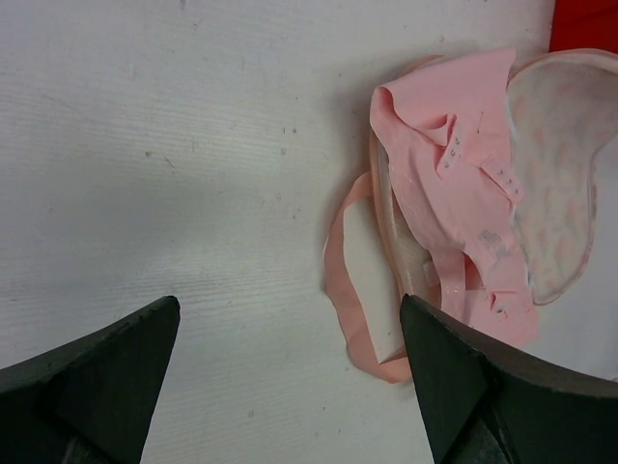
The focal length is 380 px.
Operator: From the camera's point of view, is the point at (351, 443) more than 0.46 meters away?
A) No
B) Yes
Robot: A)
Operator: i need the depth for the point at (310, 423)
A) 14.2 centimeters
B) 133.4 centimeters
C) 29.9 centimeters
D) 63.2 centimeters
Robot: C)
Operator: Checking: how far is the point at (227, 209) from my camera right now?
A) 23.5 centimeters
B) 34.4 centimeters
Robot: A)
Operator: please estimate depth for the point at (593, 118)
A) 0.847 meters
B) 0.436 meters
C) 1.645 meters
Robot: B)
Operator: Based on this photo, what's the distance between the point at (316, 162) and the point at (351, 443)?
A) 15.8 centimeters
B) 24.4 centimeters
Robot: B)
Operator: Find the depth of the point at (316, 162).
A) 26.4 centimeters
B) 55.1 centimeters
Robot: A)
